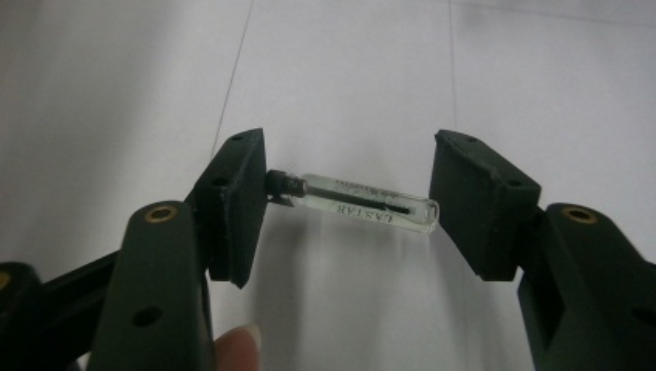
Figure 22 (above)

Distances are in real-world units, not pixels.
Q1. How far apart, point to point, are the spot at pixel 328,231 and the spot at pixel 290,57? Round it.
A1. 3 in.

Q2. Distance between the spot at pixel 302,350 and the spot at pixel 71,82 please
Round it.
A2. 5 in.

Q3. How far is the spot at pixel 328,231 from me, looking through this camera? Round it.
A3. 5 in.

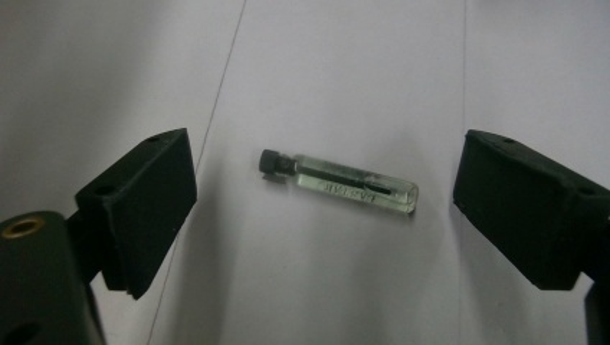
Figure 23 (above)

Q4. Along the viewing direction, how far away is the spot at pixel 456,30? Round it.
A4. 5 in.

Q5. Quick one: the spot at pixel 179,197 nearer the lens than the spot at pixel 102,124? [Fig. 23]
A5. Yes.

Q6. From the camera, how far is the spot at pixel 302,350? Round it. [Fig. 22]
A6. 4 in.

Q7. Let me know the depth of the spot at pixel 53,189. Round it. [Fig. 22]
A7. 5 in.

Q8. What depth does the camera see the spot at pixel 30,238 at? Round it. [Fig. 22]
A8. 4 in.

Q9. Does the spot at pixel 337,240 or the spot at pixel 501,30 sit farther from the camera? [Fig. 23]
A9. The spot at pixel 501,30.

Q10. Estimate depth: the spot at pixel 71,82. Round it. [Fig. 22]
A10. 5 in.

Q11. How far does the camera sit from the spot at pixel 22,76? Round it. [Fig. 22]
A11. 5 in.

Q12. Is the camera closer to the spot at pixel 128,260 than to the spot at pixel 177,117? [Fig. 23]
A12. Yes.

